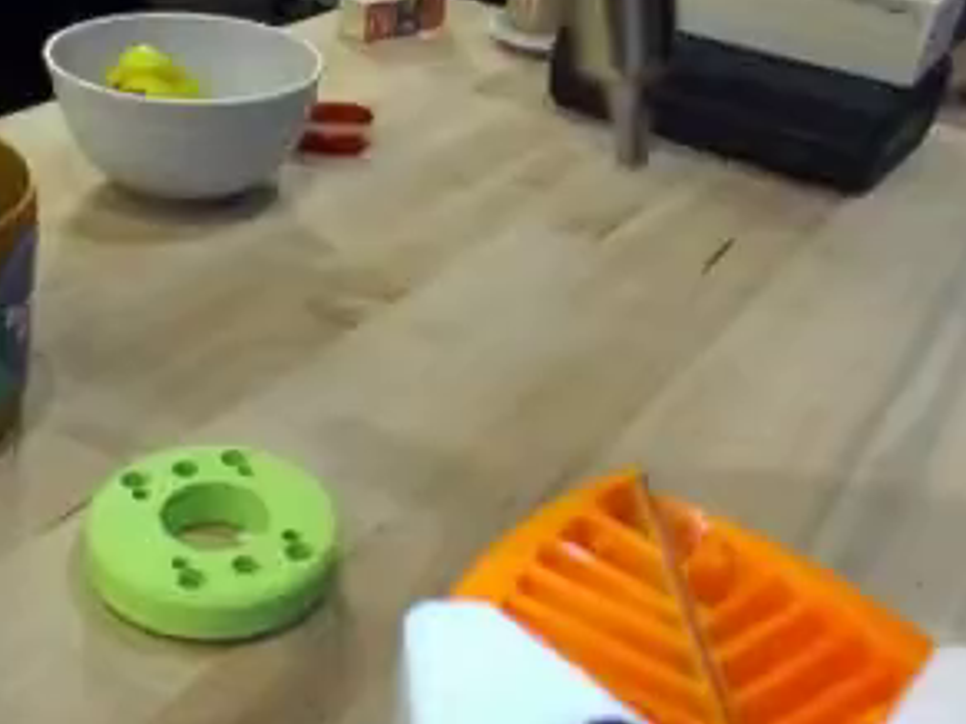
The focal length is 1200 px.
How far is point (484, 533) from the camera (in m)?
0.456
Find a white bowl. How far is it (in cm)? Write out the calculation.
Pixel: (206, 147)
Opposite edges: (61, 105), (309, 105)
Span in the image = 309 - 61 = 248 px
Real span ≈ 12.9 cm
Depth = focal length × real span / span in the image = 1200 × 12.9 / 248 = 62.4 cm
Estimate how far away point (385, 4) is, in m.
0.938
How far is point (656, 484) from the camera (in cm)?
49.1
